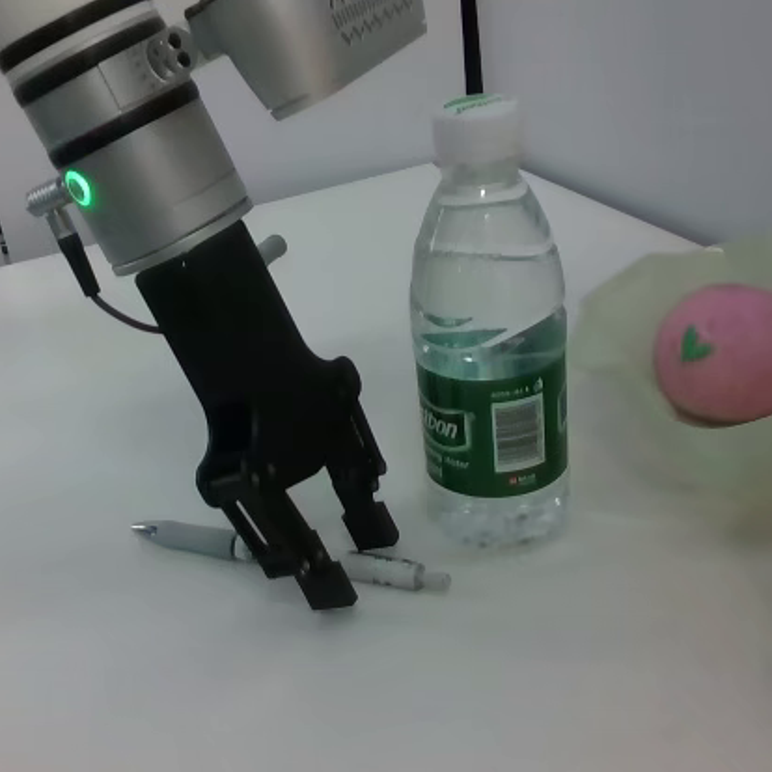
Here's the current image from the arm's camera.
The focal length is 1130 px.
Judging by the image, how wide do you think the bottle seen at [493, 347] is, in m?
About 0.058 metres.

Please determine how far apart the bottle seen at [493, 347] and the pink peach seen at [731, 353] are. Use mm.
About 145 millimetres.

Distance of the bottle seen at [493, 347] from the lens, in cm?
About 42.1 centimetres.

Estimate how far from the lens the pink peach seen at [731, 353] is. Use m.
About 0.504 metres.

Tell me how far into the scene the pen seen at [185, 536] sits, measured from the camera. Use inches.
About 20.1 inches.

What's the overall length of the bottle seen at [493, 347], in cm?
About 17.8 centimetres.

